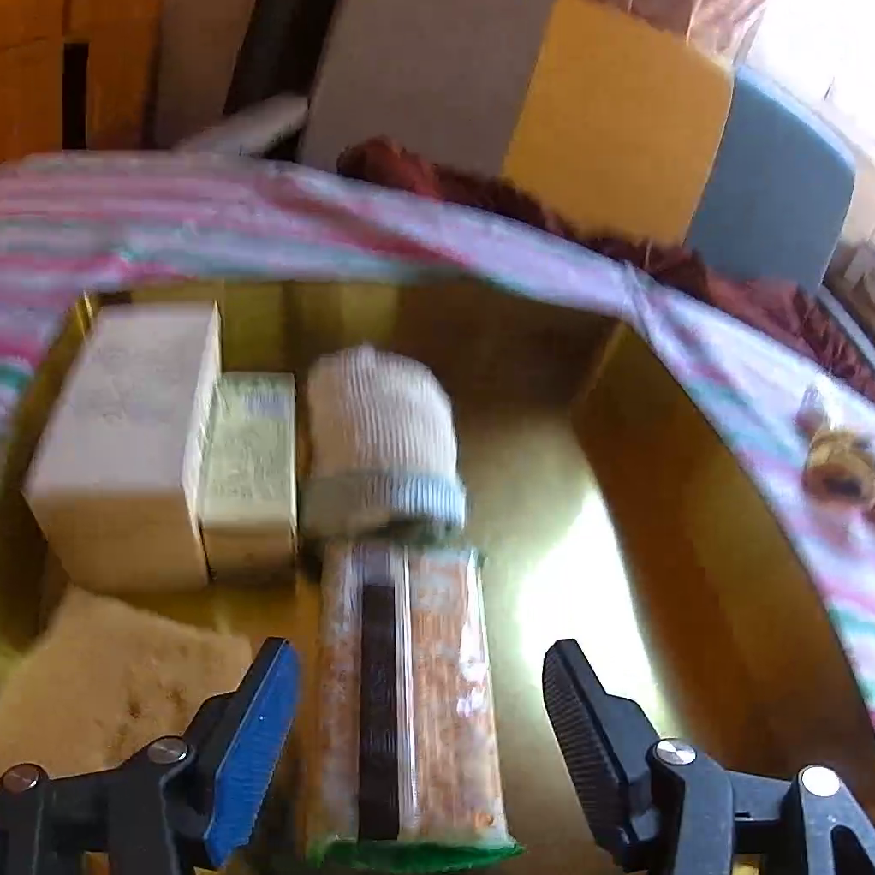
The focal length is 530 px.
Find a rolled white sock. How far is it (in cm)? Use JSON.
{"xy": [381, 449], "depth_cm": 17.1}
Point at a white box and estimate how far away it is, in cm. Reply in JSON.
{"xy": [128, 458], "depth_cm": 13.1}
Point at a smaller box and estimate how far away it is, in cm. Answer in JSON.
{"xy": [248, 475], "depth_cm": 16.2}
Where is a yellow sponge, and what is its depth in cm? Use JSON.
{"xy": [107, 698], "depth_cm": 10.6}
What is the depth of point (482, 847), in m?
0.11
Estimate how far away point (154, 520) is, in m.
0.13
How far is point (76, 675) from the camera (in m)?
0.11
